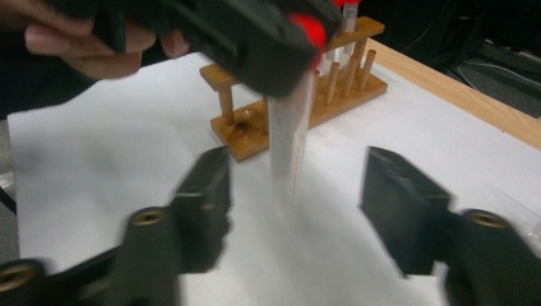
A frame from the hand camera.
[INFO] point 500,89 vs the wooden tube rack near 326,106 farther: point 500,89
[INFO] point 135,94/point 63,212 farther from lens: point 135,94
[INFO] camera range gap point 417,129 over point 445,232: 27 cm
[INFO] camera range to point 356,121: 35 cm
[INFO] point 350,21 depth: 33 cm
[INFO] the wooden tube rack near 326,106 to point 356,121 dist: 4 cm
